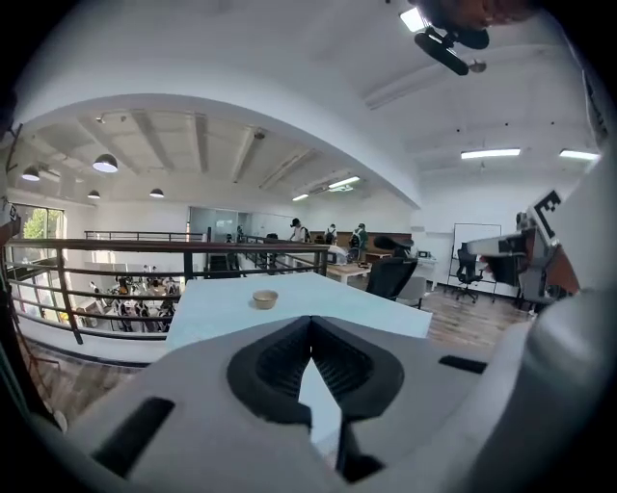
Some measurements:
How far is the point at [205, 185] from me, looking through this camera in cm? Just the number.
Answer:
468
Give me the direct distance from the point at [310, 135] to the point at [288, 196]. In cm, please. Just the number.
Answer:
488
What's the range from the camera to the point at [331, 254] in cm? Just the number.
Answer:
184
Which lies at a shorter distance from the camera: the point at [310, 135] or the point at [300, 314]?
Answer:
point at [300, 314]
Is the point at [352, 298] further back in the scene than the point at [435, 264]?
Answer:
no
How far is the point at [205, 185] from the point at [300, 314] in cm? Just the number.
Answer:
617
